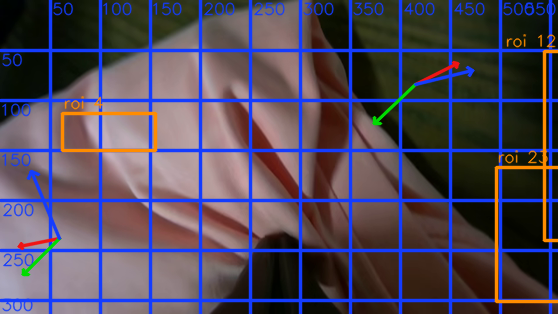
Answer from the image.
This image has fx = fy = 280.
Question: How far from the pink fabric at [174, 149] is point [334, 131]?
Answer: 6.6 centimeters

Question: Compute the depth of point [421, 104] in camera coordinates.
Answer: 9.9 centimeters

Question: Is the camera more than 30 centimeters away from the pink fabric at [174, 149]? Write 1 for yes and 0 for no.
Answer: 0

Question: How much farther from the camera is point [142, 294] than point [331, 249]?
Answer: 2.3 centimeters

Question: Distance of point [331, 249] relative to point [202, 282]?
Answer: 5.2 centimeters

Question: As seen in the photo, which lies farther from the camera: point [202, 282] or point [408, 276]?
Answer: point [202, 282]

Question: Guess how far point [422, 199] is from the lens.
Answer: 9.1 centimeters

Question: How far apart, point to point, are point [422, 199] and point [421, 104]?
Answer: 3.4 centimeters

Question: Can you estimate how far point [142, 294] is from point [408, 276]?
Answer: 10.3 centimeters

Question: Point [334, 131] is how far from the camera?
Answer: 10.4 centimeters

